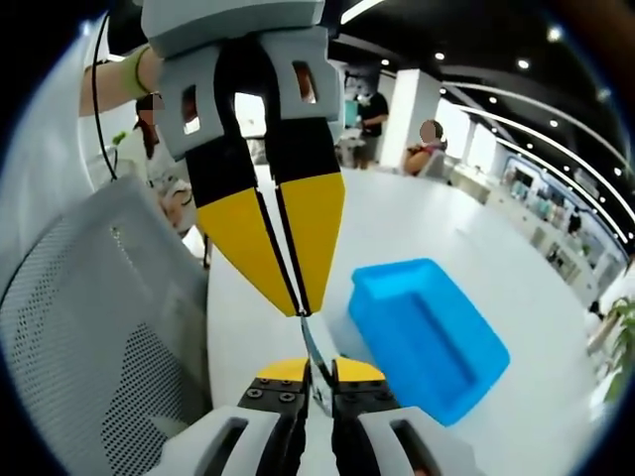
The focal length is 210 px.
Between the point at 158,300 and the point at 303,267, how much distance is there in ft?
0.599

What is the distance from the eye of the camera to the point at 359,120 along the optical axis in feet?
6.325

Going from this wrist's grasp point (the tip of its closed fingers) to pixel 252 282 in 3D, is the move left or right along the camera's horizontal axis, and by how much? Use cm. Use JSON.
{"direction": "left", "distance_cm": 2.8}

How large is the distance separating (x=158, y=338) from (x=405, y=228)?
45.9 cm

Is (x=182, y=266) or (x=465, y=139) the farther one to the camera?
(x=465, y=139)

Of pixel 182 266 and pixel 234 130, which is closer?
pixel 234 130

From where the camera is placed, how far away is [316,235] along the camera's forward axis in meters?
0.071

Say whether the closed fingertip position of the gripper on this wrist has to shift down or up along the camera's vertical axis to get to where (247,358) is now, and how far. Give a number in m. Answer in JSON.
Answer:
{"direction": "down", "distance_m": 0.034}

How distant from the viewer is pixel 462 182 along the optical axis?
2.528m

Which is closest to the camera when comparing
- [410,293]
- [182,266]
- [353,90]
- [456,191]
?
[182,266]

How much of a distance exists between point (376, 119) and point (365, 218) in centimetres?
218.2

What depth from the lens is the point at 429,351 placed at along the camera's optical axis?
192 millimetres

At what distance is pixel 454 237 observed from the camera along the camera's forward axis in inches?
17.55

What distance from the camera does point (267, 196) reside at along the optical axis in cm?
45.2

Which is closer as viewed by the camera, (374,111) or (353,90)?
(353,90)

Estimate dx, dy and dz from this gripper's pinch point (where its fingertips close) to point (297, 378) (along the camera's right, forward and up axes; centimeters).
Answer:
(-1.4, -4.6, 0.7)

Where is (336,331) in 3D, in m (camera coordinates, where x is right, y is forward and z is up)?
(0.018, 0.208, -0.081)

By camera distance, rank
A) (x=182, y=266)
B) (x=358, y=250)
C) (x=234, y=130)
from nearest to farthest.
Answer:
1. (x=234, y=130)
2. (x=182, y=266)
3. (x=358, y=250)

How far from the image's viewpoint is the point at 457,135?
372.8 centimetres

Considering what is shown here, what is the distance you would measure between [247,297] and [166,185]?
0.891 meters

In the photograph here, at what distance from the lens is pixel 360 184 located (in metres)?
0.624

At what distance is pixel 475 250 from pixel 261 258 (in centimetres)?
52.9

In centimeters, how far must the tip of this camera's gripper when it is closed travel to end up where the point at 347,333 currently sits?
8.9

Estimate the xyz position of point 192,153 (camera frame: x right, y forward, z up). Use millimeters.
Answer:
(-47, 61, 37)

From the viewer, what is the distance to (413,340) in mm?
204

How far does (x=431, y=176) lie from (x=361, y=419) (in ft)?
6.261

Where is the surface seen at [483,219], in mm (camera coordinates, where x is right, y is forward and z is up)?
(659, 650, 136)
